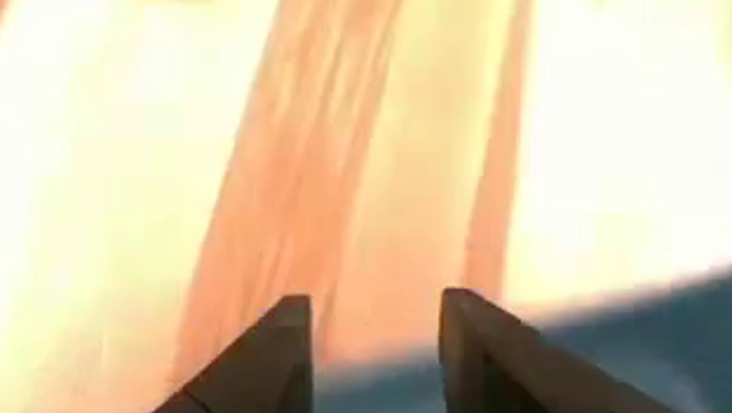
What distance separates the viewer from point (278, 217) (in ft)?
0.858

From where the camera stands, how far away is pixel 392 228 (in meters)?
0.274

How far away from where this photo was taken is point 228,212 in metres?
0.256

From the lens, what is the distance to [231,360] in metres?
0.081

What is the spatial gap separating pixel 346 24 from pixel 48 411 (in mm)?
171

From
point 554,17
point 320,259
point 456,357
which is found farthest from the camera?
point 554,17

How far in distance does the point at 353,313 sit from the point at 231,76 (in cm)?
9.4

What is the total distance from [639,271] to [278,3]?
0.172m

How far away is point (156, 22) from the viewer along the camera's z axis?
0.869ft

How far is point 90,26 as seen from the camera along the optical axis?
0.257 meters

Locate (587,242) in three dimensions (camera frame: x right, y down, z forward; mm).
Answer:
(84, 14, 299)

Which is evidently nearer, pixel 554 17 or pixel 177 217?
pixel 177 217

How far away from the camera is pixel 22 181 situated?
237mm

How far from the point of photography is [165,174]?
0.253 meters

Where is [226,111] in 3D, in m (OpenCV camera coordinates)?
(-0.050, -0.034, 0.265)

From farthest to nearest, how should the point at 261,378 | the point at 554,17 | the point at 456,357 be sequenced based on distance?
the point at 554,17, the point at 456,357, the point at 261,378

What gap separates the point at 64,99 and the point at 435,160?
0.439ft

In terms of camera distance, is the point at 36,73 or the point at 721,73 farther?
the point at 721,73

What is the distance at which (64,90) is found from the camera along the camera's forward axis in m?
0.249

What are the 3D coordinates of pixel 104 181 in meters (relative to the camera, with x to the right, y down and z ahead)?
(-0.087, -0.008, 0.245)

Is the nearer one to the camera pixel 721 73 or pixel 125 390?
pixel 125 390

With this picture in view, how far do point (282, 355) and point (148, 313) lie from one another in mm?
170

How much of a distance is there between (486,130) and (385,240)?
0.062 m
